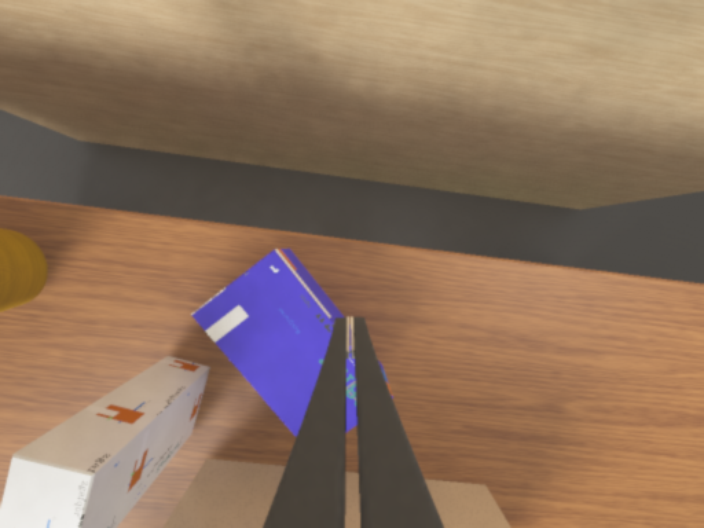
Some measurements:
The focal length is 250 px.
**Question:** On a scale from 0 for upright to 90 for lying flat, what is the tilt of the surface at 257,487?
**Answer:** 0°

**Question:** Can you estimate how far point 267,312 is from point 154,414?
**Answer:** 9.1 cm

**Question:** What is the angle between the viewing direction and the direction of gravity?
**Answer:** 5°

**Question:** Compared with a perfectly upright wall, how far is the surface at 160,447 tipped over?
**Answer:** 0°

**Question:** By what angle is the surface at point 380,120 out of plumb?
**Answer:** 0°

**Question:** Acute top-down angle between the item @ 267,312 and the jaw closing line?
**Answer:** 53°

